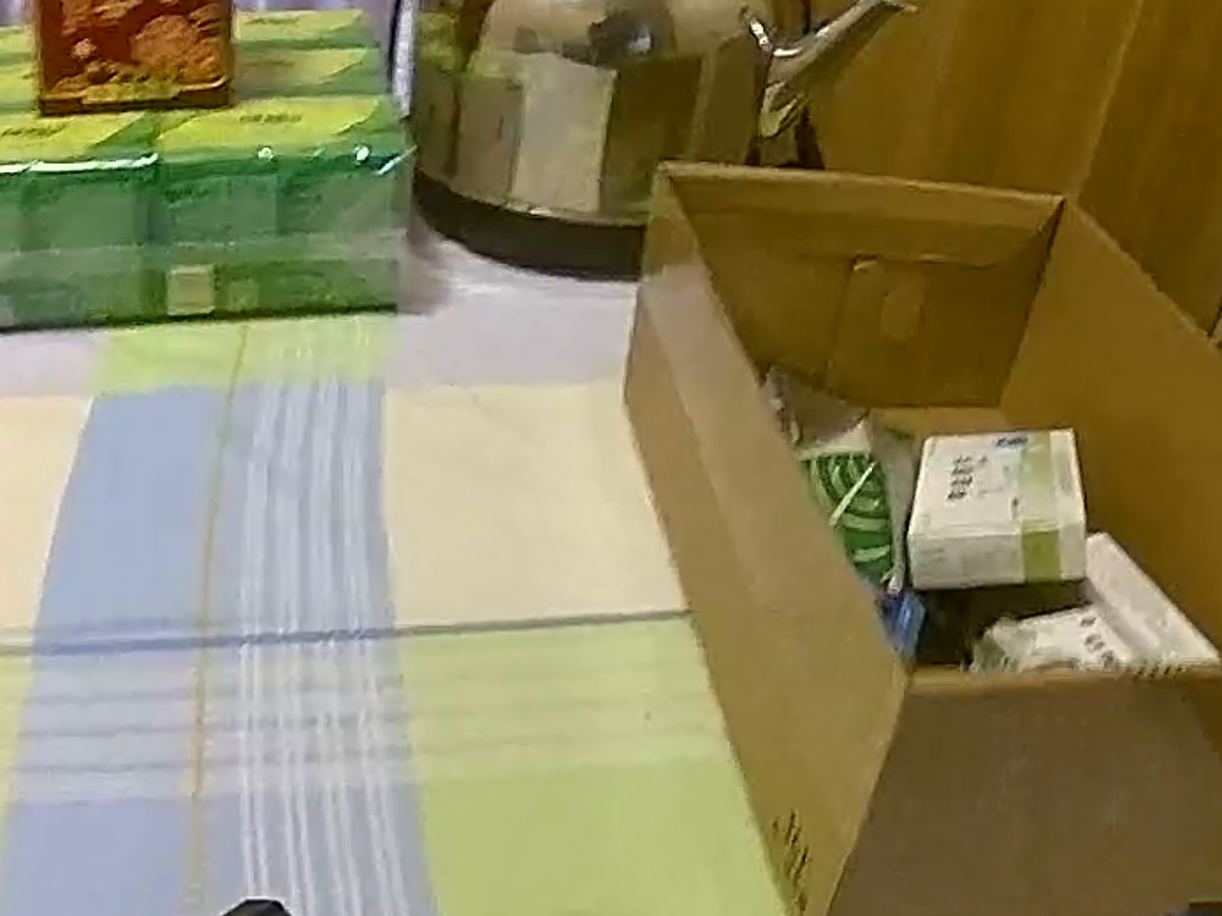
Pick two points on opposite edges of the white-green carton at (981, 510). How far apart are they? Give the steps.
True span ≈ 7.2 cm
Edge pixels: (908, 515), (1082, 504)
Apparent span = √((1082 − 908)² + (515 − 504)²) = 174 px
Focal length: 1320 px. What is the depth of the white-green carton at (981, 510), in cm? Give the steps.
Distance = focal length × true span ÷ apparent span = 1320 × 7.2 ÷ 174 = 54.6 cm
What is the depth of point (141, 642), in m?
0.467
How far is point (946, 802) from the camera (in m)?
0.365
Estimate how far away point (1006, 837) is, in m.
0.383
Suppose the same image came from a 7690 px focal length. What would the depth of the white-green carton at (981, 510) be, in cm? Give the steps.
Distance = focal length × true span ÷ apparent span = 7690 × 7.2 ÷ 174 = 318.2 cm
